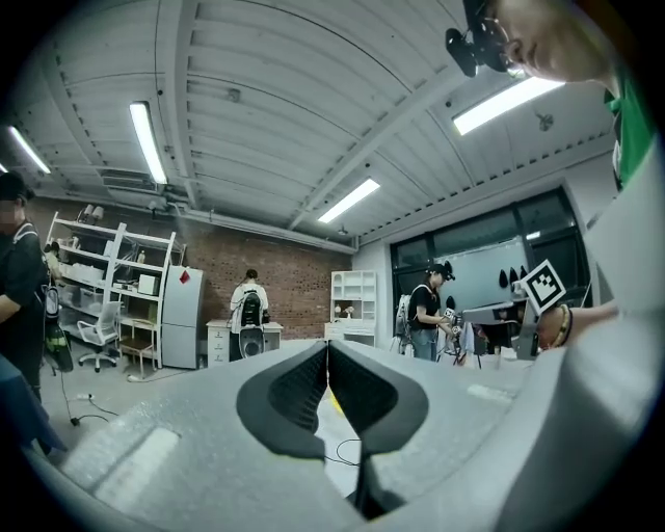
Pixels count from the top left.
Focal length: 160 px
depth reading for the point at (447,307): 2.43 m.
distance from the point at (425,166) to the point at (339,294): 2.93 m.
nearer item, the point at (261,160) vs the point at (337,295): The point at (261,160).
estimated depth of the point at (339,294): 3.54 m.
